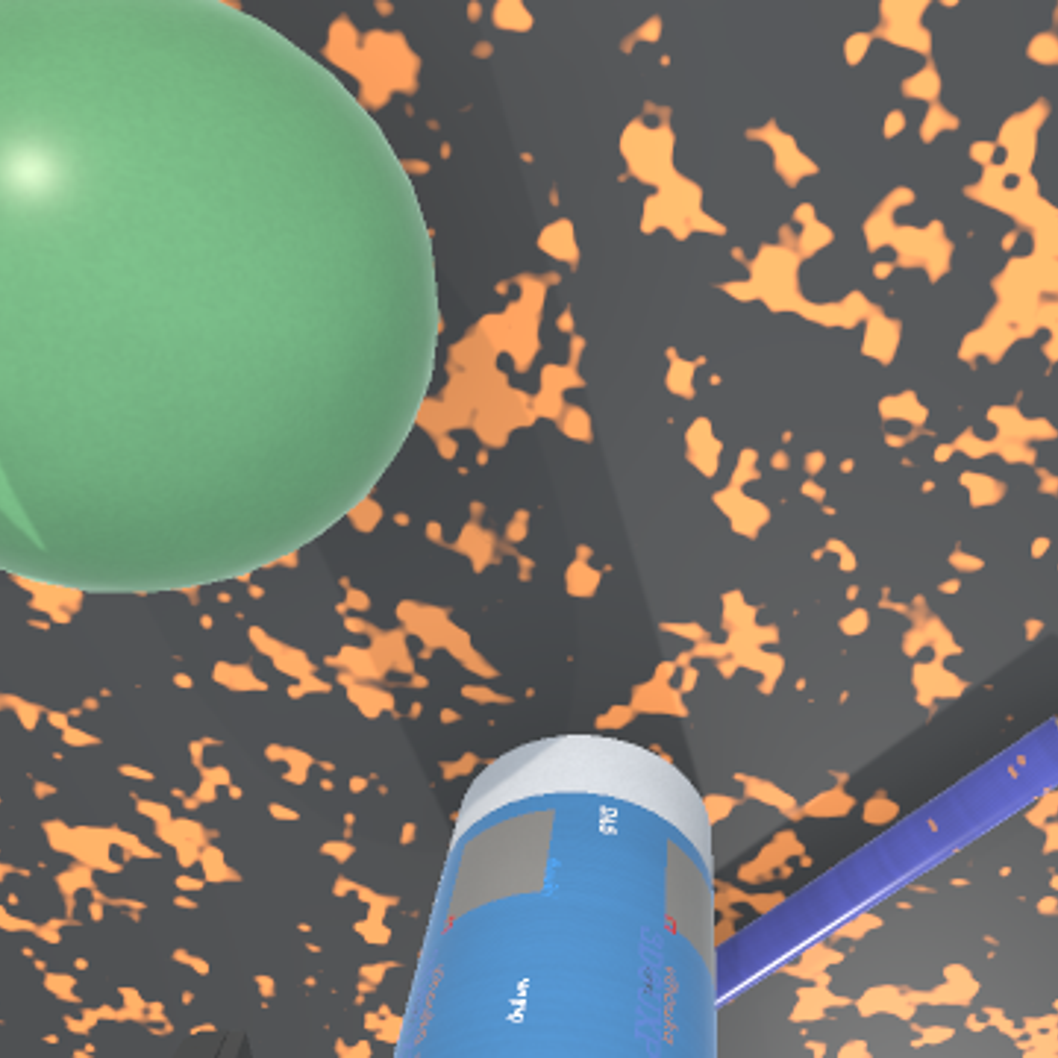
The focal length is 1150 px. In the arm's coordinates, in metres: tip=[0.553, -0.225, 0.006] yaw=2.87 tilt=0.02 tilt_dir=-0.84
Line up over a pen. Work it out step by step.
Pen: at (921, 841)
Going straight down, the gripper lands at: (677, 674)
Gap right in the picture ≈ 0.041 m
Gap up in the picture ≈ -0.029 m
Picture right, in the arm's axes = (cos(yaw), sin(yaw)) = (cos(2.87), sin(2.87)) = (-0.963, 0.268)
Picture up, in the arm's axes = (-sin(yaw), cos(yaw)) = (-0.268, -0.963)
Move = gap right × picture right + gap up × picture up = 0.041 × (-0.963, 0.268) + (-0.029) × (-0.268, -0.963) = (-0.032, 0.039) m
Goal = tip + move = (0.553, -0.225) + (-0.032, 0.039) = (0.521, -0.186) m
Length of the move = √((-0.032)² + 0.039²) = 0.050 m
Already lined up (within 0.02 m)? 0.050 ≥ 0.02, so no
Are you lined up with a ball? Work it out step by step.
Ball: at (98, 286)
Going straight down, the gripper lands at: (677, 674)
Gap right in the picture ≈ -0.050 m
Gap up in the picture ≈ 0.083 m
Picture right, in the arm's axes = (cos(yaw), sin(yaw)) = (cos(2.87), sin(2.87)) = (-0.963, 0.268)
Picture up, in the arm's axes = (-sin(yaw), cos(yaw)) = (-0.268, -0.963)
Move = gap right × picture right + gap up × picture up = -0.050 × (-0.963, 0.268) + 0.083 × (-0.268, -0.963) = (0.026, -0.093) m
Goal = tip + move = (0.553, -0.225) + (0.026, -0.093) = (0.579, -0.318) m
Length of the move = √(0.026² + (-0.093)²) = 0.097 m
Lined up (within 0.02 m)? 0.097 ≥ 0.02, so no
